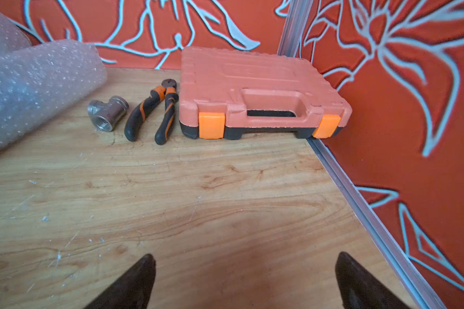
How far must the arm move sideways so the gripper is aligned with the metal pipe fitting at (107, 111)? Measure in cm.
Answer:
I need to move sideways to line up with the metal pipe fitting at (107, 111), and the move is 19.2cm left.
would 40cm of forward travel leave the gripper short of the metal pipe fitting at (107, 111)
Return a boolean.
Answer:
False
